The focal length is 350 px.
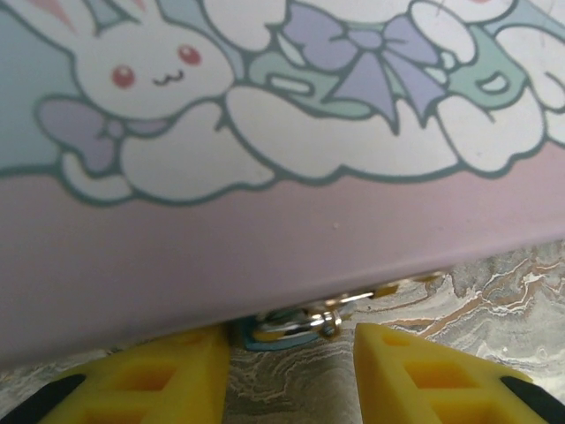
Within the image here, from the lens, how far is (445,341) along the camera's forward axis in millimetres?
116

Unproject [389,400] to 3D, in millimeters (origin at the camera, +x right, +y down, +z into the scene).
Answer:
(19, 35, 63)

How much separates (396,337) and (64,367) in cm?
8.1

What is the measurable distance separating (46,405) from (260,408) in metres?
0.055

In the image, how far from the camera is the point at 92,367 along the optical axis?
0.067m

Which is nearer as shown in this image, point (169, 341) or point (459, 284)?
point (169, 341)

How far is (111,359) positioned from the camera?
7.0 cm

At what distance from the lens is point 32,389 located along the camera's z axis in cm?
8.1

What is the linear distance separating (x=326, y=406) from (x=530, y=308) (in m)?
0.089

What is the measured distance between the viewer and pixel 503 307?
12.7 cm

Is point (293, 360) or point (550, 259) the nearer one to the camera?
point (293, 360)

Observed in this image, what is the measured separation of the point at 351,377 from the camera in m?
0.104

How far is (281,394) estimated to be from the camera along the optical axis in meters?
0.097

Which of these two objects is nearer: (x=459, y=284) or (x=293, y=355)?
(x=293, y=355)

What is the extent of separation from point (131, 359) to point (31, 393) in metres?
0.033

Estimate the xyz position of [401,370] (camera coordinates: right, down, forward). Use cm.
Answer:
(2.2, 3.0, 6.6)

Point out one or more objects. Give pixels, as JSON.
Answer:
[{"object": "padlock", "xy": [290, 329]}, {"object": "light-blue cartoon tin", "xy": [282, 177]}]

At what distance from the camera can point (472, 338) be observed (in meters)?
0.119
